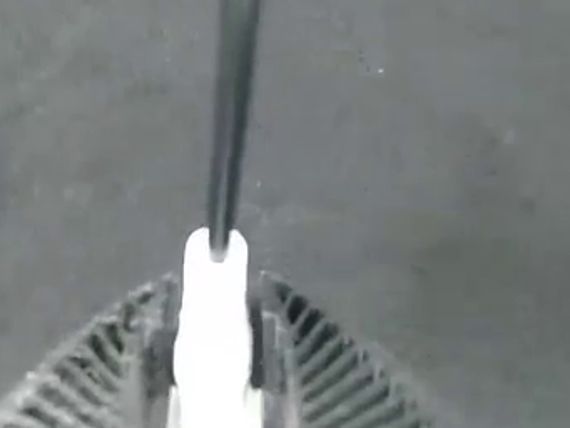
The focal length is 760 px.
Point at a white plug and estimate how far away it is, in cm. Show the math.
Position in the image: (216, 407)
Opposite edges: (173, 355), (251, 355)
Size in the image = 251 − 173 = 78 px
Actual size ≈ 1.2 cm
Depth = focal length × actual size ÷ size in the image = 760 × 1.2 ÷ 78 = 11.7 cm
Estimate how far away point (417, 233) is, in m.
0.22
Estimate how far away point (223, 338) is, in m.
0.12
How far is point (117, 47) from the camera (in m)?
0.22
